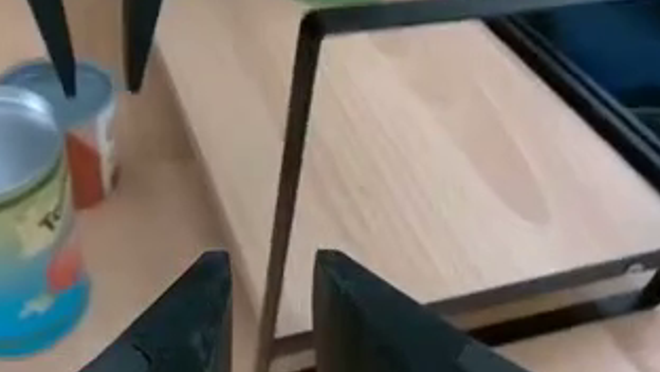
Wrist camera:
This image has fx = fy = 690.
(1) What depth would a depth sensor at the camera report for pixel (510, 79)?
Options: 40.8 centimeters | 88.4 centimeters | 60.0 centimeters | 130.1 centimeters
Solution: 40.8 centimeters
(2) Pixel (567, 87) or pixel (47, 216), which one's closer?
Options: pixel (567, 87) | pixel (47, 216)
Solution: pixel (47, 216)
(3) Depth reading at pixel (295, 28)?
Options: 80.1 centimeters | 42.4 centimeters
Solution: 42.4 centimeters
(4) If I'm looking through this camera, how far away is pixel (290, 294)?
Options: 27.5 centimeters | 48.3 centimeters
Solution: 27.5 centimeters
(5) From this vantage point, how far off is pixel (41, 161)?
Options: 23.8 centimeters | 34.1 centimeters
Solution: 23.8 centimeters
